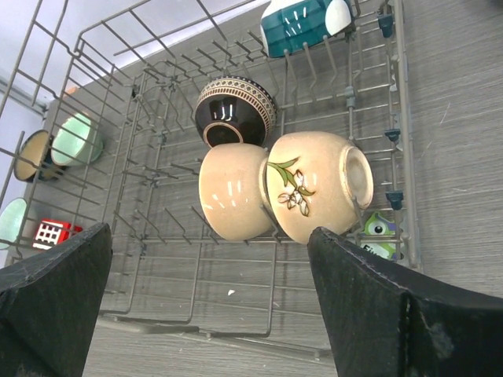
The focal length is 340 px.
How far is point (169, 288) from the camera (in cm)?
50.3
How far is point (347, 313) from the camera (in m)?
0.106
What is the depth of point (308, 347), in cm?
37.7
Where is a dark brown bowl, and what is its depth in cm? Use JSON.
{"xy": [235, 111], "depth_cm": 41.7}
